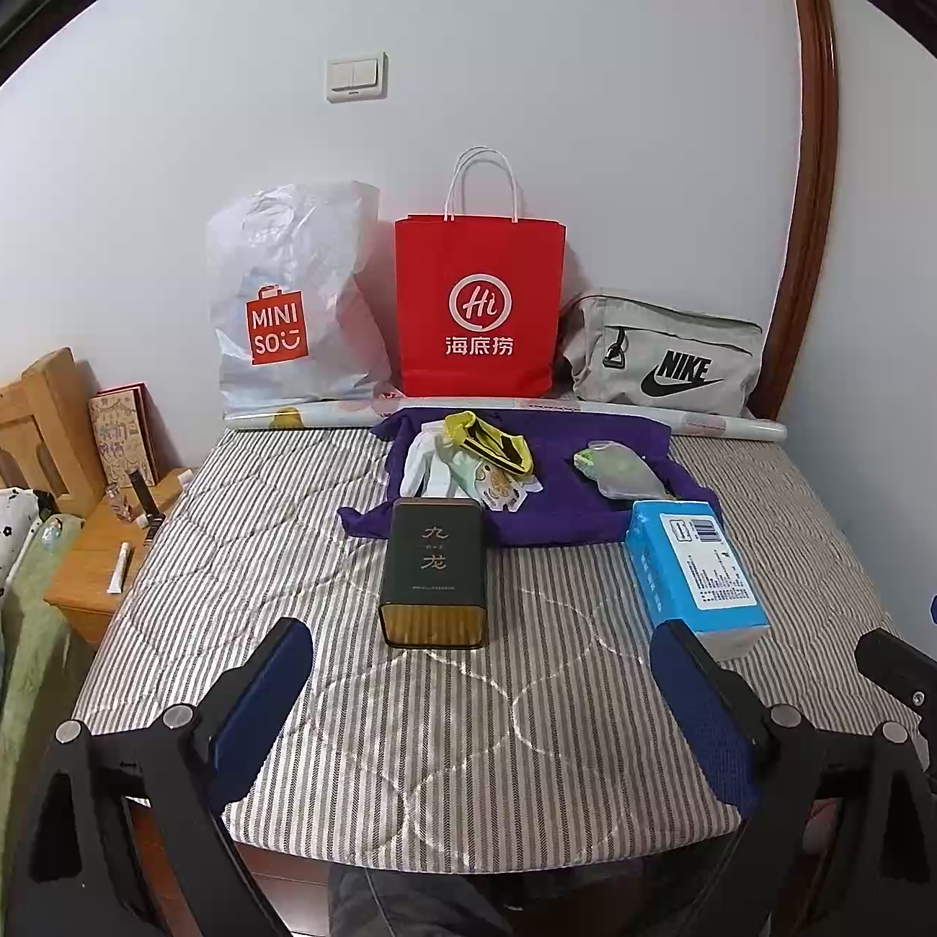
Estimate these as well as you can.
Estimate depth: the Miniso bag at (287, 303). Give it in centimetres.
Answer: The Miniso bag at (287, 303) sits about 48.8 centimetres away.
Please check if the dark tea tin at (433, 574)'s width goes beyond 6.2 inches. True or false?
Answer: false
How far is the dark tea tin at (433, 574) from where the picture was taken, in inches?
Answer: Around 13.0 inches.
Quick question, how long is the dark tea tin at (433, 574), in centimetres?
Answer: It's 13.1 centimetres long.
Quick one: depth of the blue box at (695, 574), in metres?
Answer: About 0.344 metres from the camera.
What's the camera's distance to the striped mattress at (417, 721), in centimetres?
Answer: It's 30.0 centimetres away.
